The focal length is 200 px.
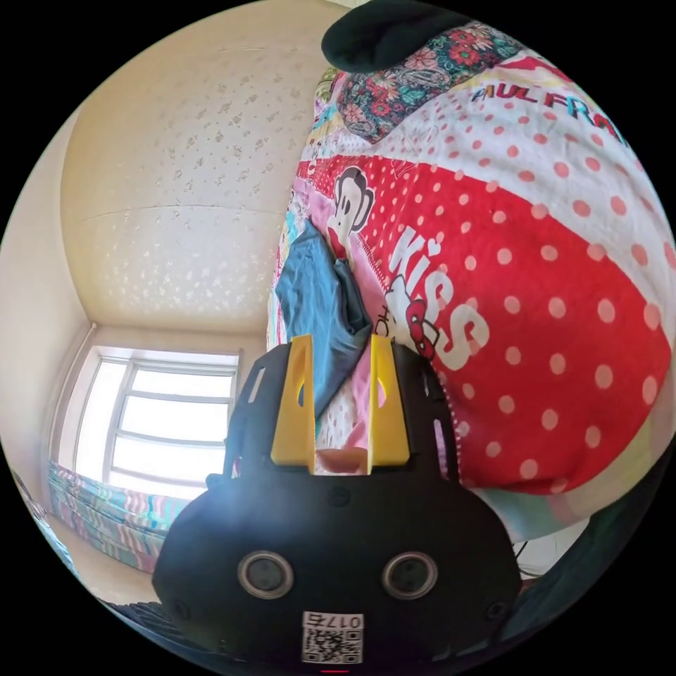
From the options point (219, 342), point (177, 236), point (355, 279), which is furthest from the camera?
point (219, 342)

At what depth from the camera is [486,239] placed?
73 millimetres

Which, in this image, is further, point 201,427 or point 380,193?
point 201,427

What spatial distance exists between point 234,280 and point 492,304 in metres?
1.947

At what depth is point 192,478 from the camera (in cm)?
118.0

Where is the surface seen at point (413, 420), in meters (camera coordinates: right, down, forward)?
(0.030, 0.029, 0.070)

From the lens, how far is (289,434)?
66 millimetres

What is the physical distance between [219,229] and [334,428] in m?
1.719

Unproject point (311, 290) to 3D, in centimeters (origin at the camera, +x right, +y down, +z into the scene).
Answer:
(-5.6, -11.8, 41.8)

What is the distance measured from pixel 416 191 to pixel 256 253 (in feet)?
5.580

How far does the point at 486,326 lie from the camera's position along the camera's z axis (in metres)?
0.078

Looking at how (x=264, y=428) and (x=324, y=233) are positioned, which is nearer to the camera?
(x=264, y=428)

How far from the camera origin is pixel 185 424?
1.461 m

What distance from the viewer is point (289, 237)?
968 mm

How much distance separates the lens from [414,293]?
0.129m

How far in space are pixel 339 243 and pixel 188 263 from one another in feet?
5.781

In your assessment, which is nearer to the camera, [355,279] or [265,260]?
[355,279]

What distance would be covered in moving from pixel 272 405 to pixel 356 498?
4.8 cm

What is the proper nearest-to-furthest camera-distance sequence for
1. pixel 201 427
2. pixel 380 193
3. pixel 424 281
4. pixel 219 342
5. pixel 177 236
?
pixel 424 281
pixel 380 193
pixel 177 236
pixel 201 427
pixel 219 342

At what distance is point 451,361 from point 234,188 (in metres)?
1.710

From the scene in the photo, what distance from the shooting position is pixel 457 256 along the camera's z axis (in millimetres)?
93

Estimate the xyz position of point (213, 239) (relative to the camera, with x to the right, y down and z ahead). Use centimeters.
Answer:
(-101.8, -86.3, 128.9)

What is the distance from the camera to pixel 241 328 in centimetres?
205.8
